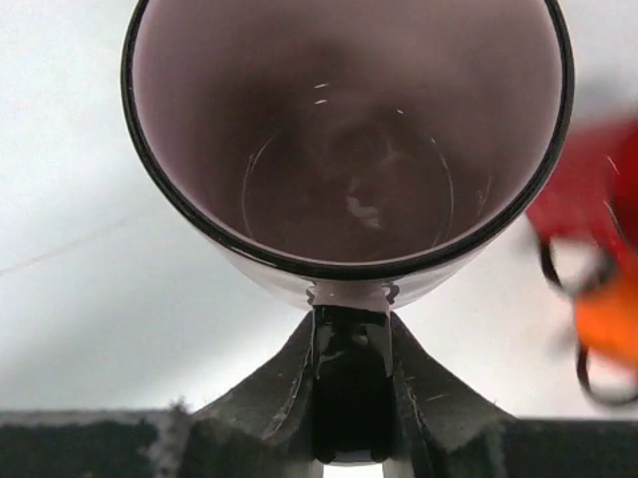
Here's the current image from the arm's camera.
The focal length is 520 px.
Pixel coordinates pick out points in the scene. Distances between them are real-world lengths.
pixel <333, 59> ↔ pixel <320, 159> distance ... 0.030 metres.
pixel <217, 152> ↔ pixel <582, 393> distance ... 0.345 metres.
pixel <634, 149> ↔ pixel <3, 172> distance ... 0.360 metres.
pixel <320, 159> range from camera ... 0.165 metres.
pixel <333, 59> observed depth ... 0.151 metres.
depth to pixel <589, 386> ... 0.365 metres.
